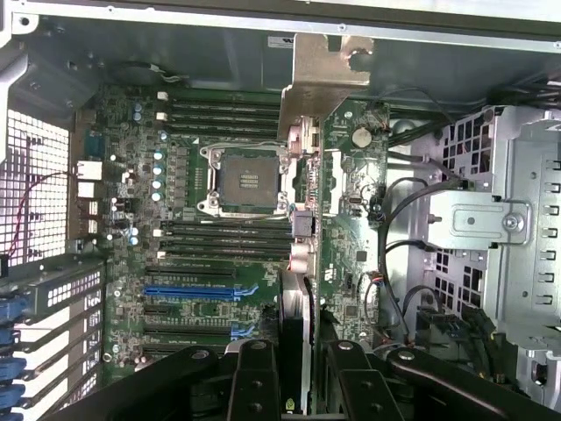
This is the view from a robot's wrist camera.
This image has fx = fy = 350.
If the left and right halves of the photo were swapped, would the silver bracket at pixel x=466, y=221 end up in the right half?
no

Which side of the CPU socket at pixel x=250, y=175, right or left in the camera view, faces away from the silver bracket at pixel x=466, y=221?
left

